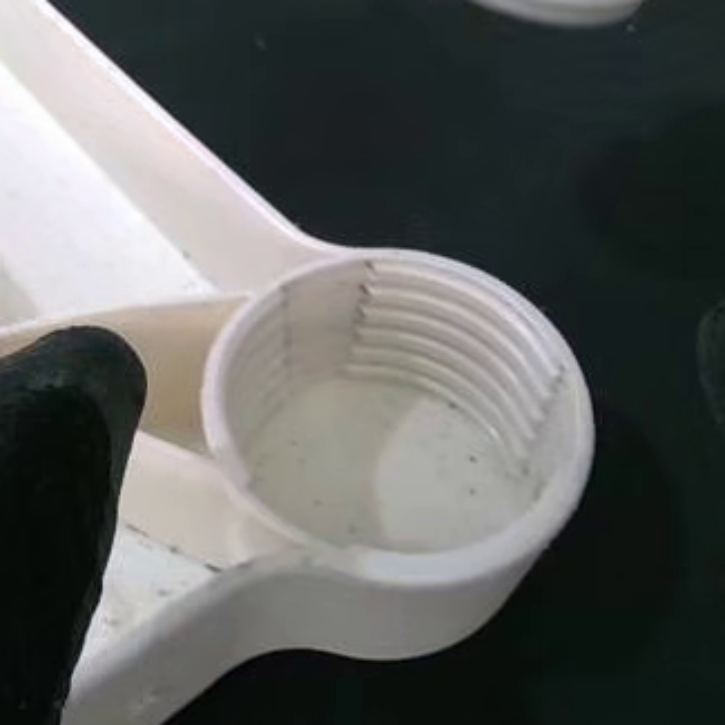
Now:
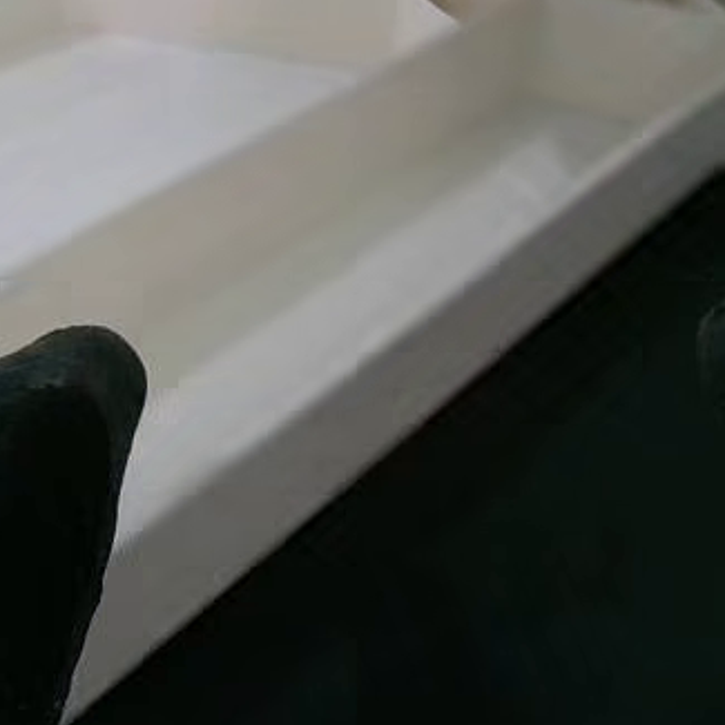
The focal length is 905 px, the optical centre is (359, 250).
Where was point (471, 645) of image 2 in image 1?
out of view
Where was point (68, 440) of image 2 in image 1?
on the gripper
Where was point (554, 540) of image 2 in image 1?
out of view
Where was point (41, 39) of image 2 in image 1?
out of view
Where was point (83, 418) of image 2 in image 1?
on the gripper
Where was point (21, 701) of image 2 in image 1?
on the gripper
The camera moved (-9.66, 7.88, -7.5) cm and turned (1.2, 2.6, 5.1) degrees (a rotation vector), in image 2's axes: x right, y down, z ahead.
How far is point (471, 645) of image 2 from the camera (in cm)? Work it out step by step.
Match in image 1: out of view, so can't triangulate
Depth ≈ 15.6 cm
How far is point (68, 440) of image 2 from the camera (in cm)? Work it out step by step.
Match in image 1: it moves with the camera, so can't triangulate
Depth ≈ 7.7 cm
